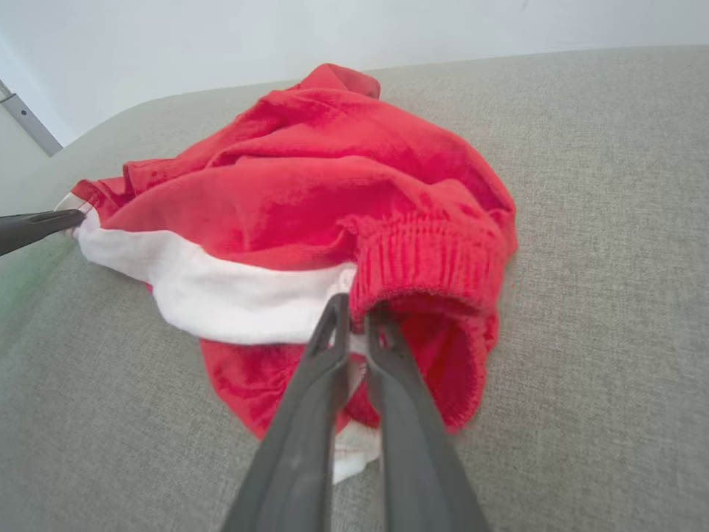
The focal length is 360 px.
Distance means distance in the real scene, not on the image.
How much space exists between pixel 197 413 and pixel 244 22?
0.629 meters

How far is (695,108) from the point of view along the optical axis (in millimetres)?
183

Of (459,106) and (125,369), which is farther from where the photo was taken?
(459,106)

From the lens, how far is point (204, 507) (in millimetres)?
131

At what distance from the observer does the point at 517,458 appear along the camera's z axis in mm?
110

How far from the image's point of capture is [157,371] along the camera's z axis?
0.174m

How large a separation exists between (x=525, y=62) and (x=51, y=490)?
1.264ft

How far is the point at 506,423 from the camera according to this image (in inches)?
4.57

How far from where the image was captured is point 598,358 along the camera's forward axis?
0.118m

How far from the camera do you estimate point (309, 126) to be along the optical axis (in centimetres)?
19.1

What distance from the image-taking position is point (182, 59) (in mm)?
683

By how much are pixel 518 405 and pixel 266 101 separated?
19.8 centimetres

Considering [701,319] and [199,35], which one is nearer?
[701,319]

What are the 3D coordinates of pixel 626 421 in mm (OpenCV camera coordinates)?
(84, 48, 106)

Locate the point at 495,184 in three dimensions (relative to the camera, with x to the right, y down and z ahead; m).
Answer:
(0.054, -0.031, 0.135)

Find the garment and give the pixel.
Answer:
(311, 192)

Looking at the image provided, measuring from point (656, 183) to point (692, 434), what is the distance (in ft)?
0.362

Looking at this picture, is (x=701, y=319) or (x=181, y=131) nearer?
(x=701, y=319)
